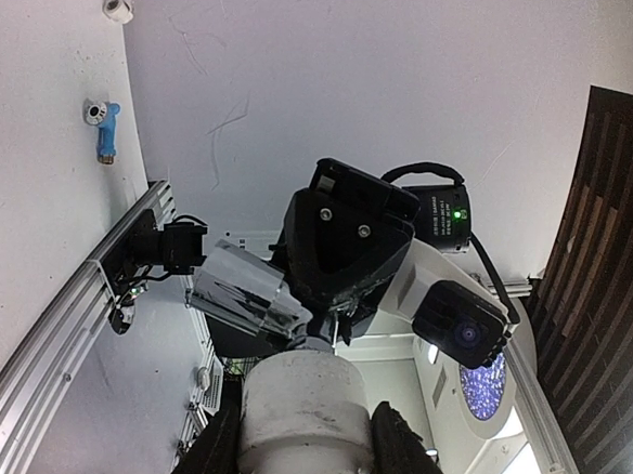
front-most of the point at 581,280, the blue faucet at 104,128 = blue faucet at 104,128
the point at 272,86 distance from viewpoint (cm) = 64.9
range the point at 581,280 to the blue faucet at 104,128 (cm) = 253.9
